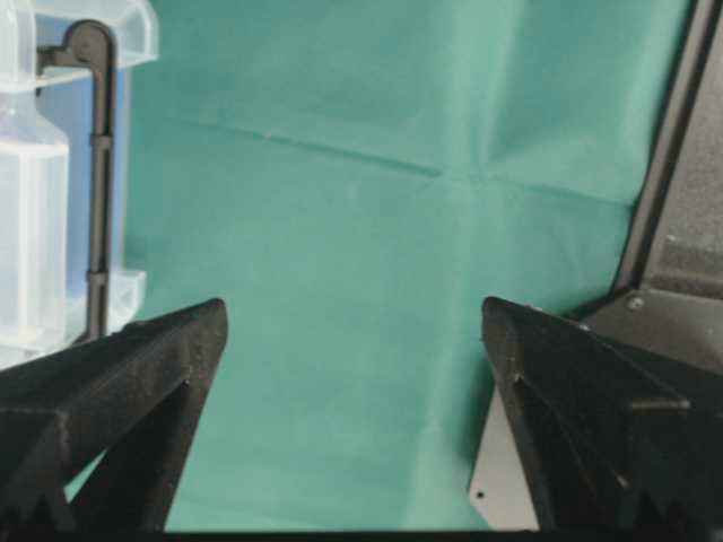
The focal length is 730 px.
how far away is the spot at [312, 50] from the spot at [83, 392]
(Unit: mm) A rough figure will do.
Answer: Just about 316 mm.
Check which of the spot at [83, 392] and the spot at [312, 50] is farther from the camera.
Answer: The spot at [312, 50] is the farther one.
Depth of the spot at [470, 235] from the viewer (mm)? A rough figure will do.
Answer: It's roughly 404 mm from the lens.
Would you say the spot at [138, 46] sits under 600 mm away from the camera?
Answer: Yes
